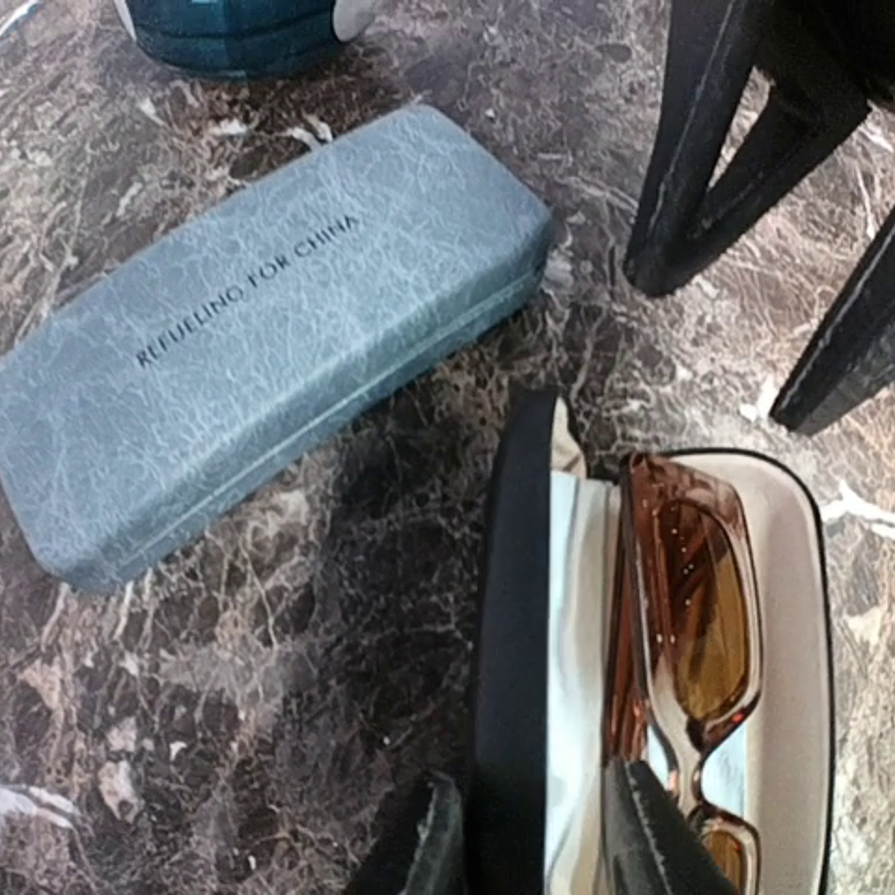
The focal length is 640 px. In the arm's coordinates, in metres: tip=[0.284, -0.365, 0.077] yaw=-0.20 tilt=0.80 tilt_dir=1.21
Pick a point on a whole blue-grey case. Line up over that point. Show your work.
Whole blue-grey case: at (248, 334)
Spot straight below the gripper: (536, 789)
Error right in the image ~ -0.063 m
Error up in the image ~ 0.093 m
Image right, in the arm's axes = (cos(yaw), sin(yaw)) = (cos(-0.20), sin(-0.20)) = (0.980, -0.199)
Image up, in the arm's axes = (-sin(yaw), cos(yaw)) = (0.199, 0.980)
Move = error right * image right + error up * image up = -0.063 * (0.980, -0.199) + 0.093 * (0.199, 0.980) = (-0.043, 0.104) m
Target = tip + move = (0.284, -0.365) + (-0.043, 0.104) = (0.241, -0.261) m
Distance to move = sqrt((-0.043)**2 + 0.104**2) = 0.113 m
Already lined up (within 0.02 m)? 0.113 >= 0.02, so no
